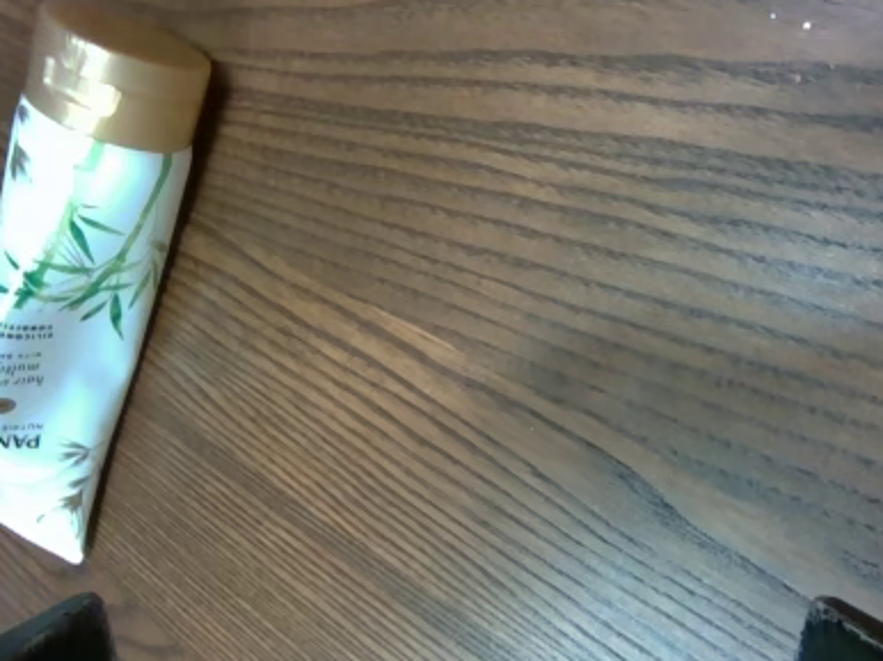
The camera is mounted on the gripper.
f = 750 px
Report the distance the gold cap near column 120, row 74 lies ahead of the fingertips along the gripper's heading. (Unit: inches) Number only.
5.7
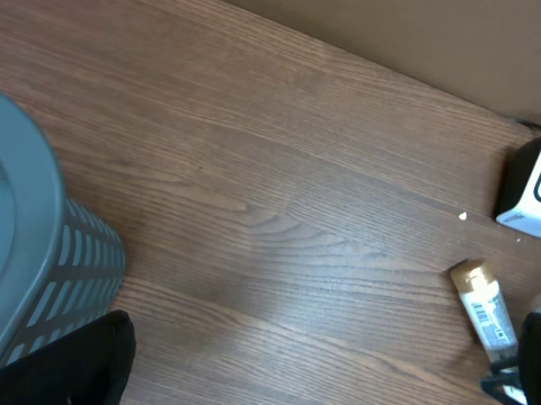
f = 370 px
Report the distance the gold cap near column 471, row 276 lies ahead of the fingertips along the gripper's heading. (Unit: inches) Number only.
11.5
